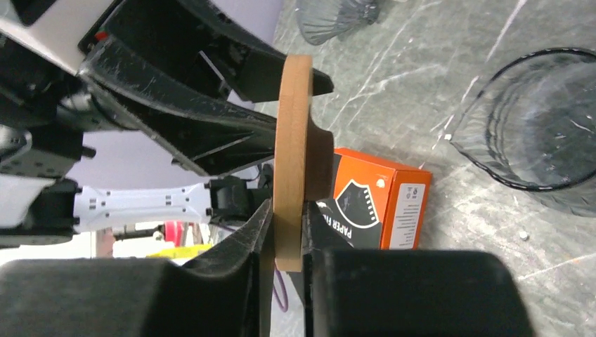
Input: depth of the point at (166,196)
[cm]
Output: 50.1cm
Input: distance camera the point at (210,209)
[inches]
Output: 20.4in
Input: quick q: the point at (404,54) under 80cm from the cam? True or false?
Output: True
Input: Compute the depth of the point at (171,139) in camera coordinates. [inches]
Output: 7.0in
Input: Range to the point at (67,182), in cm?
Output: 44.6cm
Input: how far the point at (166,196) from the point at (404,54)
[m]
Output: 0.416m
